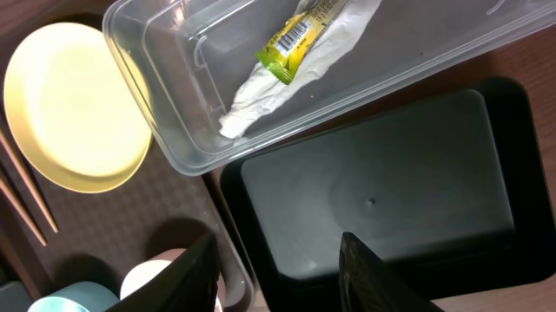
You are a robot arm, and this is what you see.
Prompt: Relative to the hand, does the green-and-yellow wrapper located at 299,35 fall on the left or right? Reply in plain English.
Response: Should be right.

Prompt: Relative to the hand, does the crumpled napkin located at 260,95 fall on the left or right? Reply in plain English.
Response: Should be left.

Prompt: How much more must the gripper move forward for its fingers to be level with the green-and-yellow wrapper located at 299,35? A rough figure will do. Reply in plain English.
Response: Roughly 18 cm.

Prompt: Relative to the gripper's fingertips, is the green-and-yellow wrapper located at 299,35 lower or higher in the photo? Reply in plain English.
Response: The green-and-yellow wrapper located at 299,35 is higher in the photo.

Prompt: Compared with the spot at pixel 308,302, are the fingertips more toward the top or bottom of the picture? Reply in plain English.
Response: The fingertips are nearer the top of the picture than the spot at pixel 308,302.

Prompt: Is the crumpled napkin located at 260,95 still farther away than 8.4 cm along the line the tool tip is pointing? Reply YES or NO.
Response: YES

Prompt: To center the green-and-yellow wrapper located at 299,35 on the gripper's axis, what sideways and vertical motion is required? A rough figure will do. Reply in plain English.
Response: Move 2 cm right and 6 cm up.

